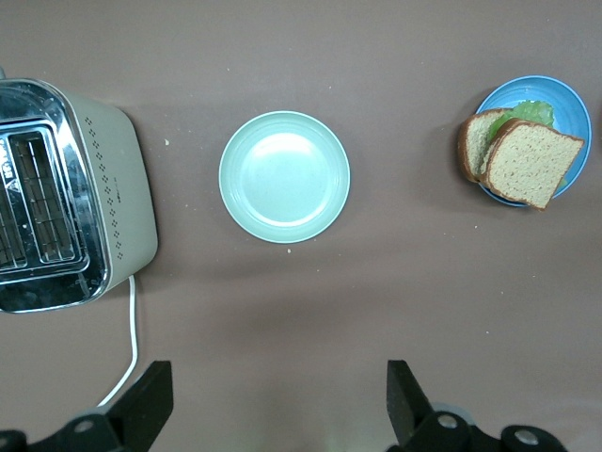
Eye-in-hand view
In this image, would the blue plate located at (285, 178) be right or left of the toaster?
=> right
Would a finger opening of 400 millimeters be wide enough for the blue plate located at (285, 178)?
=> yep
